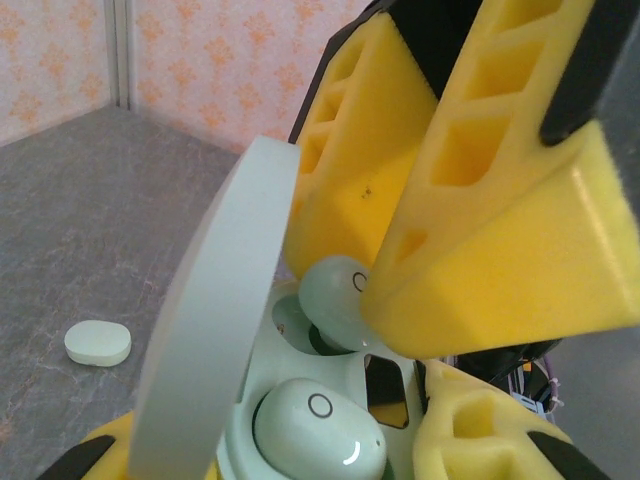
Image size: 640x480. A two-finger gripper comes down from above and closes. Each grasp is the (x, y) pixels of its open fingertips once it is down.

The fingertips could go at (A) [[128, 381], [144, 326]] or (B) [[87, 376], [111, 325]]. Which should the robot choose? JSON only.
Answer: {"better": "B", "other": "slips"}

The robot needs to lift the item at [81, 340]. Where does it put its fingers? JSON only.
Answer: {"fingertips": [[61, 343], [138, 351]]}

